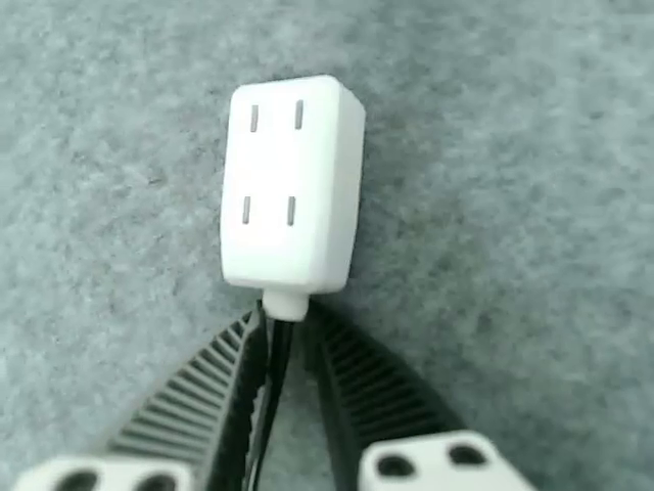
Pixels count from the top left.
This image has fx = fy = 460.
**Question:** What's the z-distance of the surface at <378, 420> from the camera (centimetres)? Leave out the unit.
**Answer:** 8.0

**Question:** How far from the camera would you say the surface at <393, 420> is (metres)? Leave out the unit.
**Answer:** 0.079

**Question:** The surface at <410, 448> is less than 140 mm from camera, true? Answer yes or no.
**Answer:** Yes

